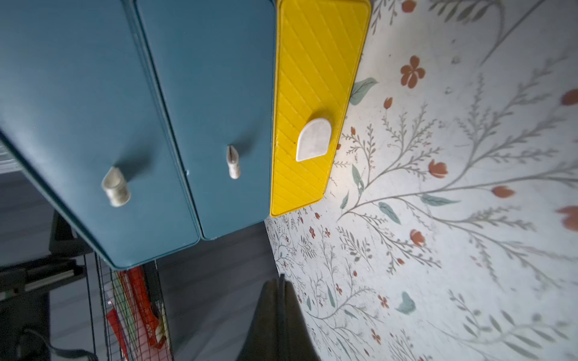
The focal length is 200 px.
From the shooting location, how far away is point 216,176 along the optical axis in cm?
16.5

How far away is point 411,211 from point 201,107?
0.534 feet

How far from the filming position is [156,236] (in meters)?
0.18

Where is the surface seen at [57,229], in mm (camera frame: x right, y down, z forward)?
(-294, 65, 266)

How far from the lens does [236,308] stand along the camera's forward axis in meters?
0.56

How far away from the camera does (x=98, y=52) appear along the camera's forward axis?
97mm

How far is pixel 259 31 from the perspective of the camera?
0.12 metres

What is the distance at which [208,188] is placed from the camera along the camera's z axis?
6.64 inches

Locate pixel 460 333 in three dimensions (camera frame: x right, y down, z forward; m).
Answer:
(0.122, 0.099, 0.137)

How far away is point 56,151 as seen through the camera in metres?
0.11

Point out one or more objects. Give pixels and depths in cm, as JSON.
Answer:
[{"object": "yellow drawer", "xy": [316, 93], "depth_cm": 15.9}]

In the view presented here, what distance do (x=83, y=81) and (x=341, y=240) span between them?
0.822 ft

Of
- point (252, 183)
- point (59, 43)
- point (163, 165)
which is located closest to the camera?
point (59, 43)

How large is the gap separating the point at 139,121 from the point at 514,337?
0.24m

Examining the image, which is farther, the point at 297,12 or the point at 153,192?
the point at 153,192

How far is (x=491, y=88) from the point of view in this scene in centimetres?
9.8

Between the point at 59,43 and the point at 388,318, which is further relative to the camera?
the point at 388,318

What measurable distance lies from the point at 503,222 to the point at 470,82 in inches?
2.72
